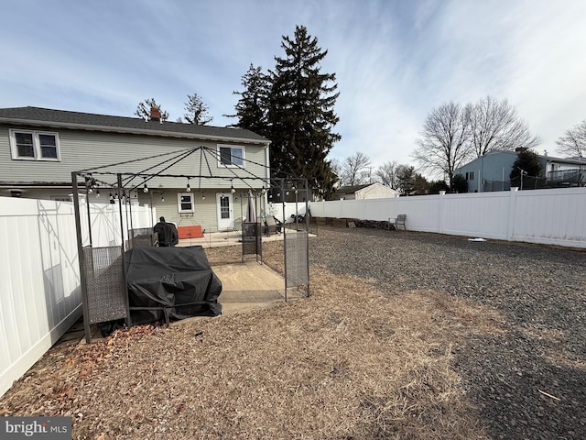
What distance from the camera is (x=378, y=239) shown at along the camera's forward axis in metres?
10.9

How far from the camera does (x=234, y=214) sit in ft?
48.6

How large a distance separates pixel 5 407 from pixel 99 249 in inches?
61.1

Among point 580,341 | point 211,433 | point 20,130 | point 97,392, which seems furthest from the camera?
point 20,130

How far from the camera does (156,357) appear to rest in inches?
105

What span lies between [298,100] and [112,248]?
22.8 meters

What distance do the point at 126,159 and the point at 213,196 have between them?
14.3ft

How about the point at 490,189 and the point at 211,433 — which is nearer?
the point at 211,433

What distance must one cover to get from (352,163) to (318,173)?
27.4 meters

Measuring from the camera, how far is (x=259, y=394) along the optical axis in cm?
210

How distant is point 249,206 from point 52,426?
28.5 feet

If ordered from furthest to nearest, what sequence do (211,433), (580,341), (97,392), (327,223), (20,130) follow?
(327,223)
(20,130)
(580,341)
(97,392)
(211,433)

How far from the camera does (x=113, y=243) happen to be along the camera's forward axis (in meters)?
5.72

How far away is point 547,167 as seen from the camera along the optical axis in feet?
74.7

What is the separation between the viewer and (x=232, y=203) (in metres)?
14.6

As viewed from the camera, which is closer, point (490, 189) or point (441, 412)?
point (441, 412)

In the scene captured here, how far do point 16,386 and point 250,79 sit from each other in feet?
97.9

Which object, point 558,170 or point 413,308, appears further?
point 558,170

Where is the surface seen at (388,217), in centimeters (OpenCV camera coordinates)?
(559, -13, 1462)

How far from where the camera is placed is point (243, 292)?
4598 mm

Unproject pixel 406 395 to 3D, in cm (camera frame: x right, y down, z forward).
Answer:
(94, 145, 207)

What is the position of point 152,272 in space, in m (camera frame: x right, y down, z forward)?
(-1.92, 0.72, 3.43)

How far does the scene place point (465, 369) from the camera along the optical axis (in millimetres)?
2369
